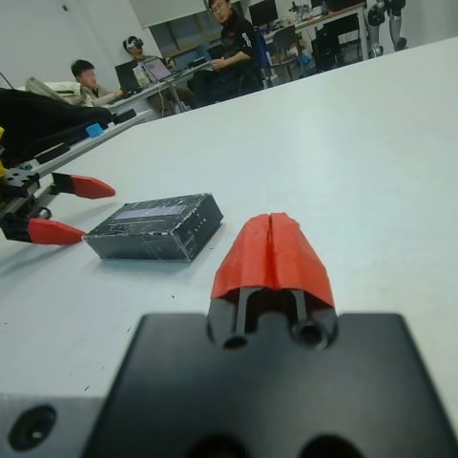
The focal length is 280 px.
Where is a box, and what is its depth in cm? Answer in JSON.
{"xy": [165, 229], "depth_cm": 20.6}
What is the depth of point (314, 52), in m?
3.14
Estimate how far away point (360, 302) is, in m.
0.14
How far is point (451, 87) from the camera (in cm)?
31.9
